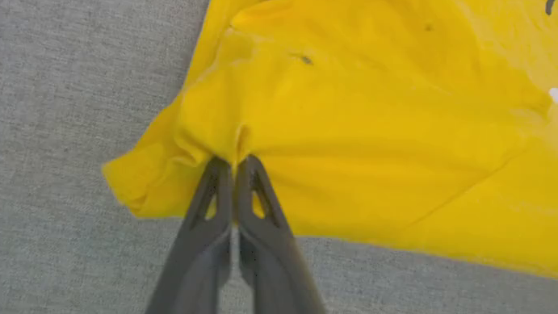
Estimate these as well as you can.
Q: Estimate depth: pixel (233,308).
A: 176 millimeters.
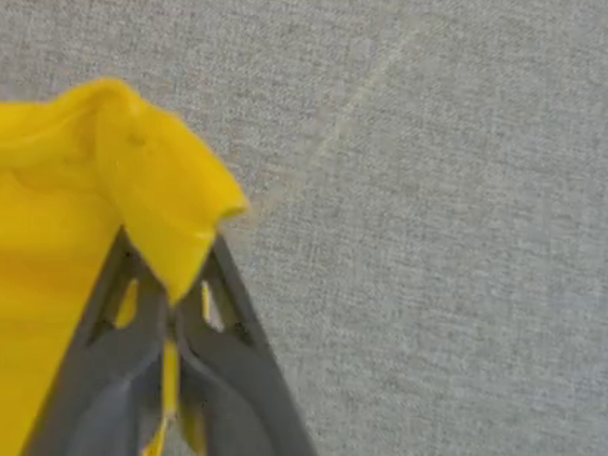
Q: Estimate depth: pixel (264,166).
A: 171 millimeters.
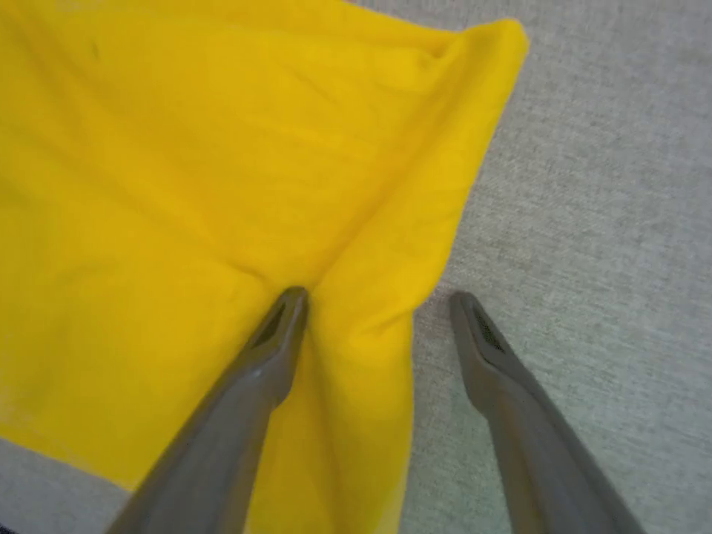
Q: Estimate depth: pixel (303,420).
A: 104 millimeters.
